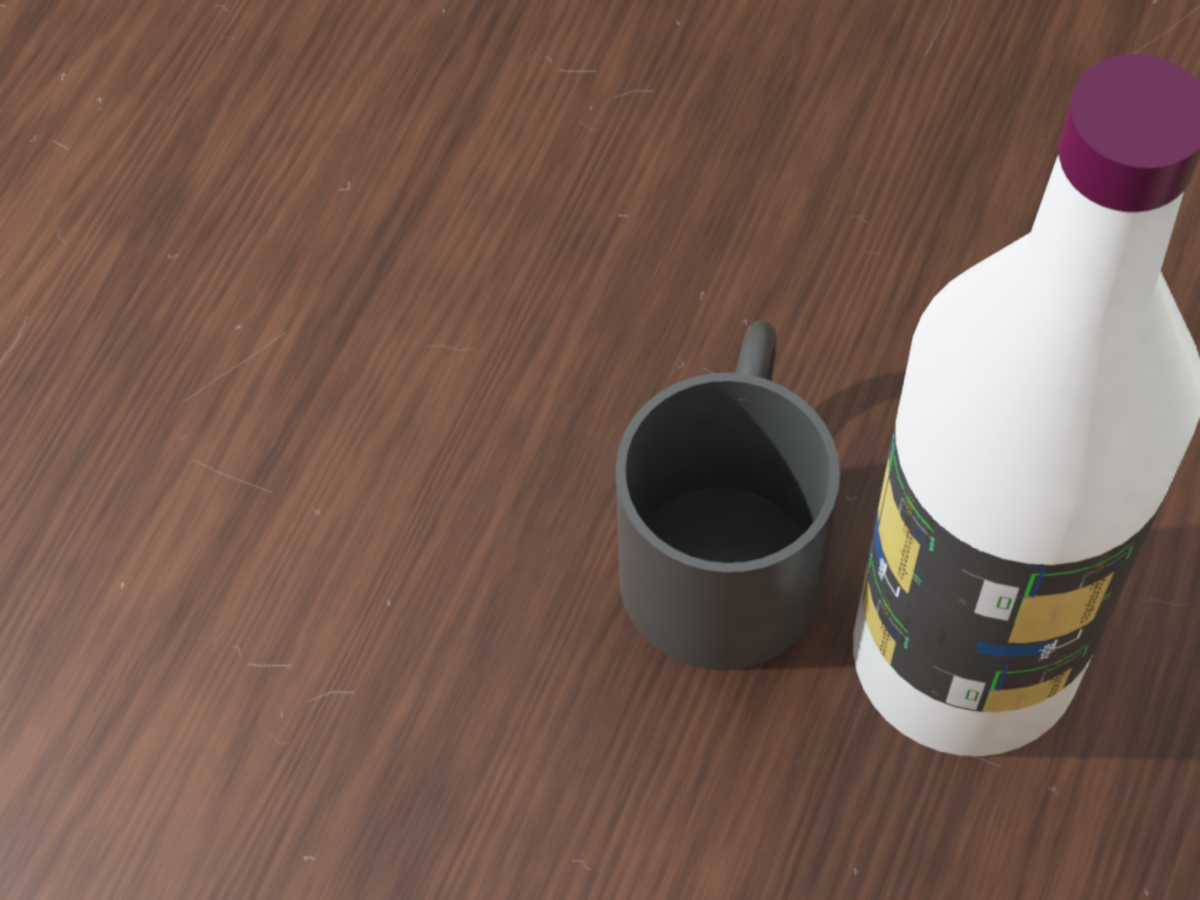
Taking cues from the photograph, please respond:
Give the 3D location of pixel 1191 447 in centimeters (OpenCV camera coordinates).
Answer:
(20.6, -0.1, 78.1)

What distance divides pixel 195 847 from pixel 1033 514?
0.999ft

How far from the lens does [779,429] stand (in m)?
0.72

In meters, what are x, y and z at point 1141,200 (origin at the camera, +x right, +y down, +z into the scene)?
(0.117, -0.054, 0.486)

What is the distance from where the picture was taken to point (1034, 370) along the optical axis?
0.54 meters

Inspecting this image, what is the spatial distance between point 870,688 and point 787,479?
0.244 ft

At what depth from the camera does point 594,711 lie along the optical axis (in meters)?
0.74

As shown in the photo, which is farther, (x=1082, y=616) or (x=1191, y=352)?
(x=1082, y=616)

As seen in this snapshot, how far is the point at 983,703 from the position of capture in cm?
68.9

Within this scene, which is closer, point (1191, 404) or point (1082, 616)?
point (1191, 404)

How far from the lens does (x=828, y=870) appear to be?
714 mm

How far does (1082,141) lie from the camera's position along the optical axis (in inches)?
18.87

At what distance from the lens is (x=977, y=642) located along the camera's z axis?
25.59 inches

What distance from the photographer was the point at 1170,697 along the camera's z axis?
0.74 meters

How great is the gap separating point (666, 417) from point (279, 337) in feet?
0.55

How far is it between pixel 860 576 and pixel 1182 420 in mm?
209

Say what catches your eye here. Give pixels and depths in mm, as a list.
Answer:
- mug [725, 505]: 770 mm

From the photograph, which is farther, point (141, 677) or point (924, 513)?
point (141, 677)
